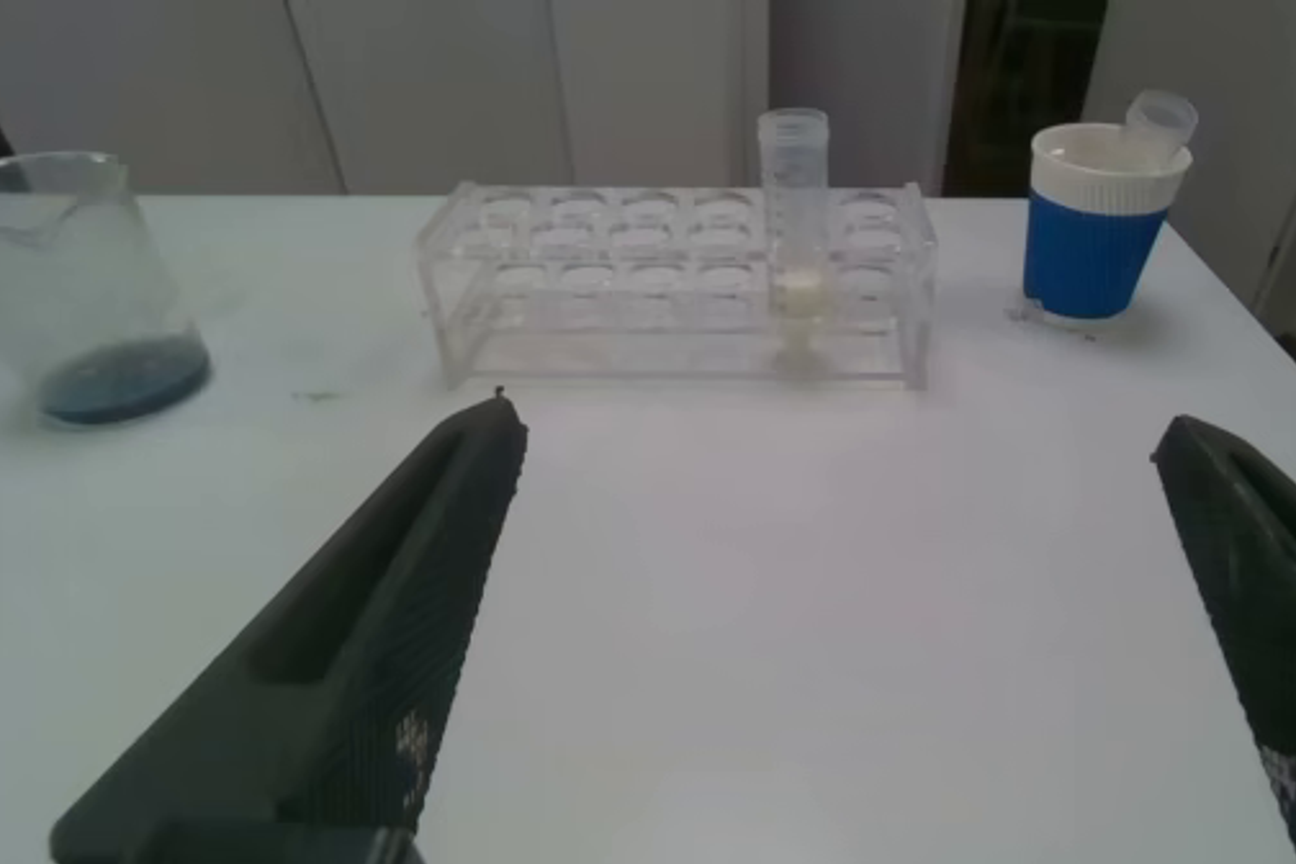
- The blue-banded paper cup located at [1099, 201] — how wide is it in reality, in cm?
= 6.4
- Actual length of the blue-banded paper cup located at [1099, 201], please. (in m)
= 0.104
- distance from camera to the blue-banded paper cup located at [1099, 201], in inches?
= 16.0
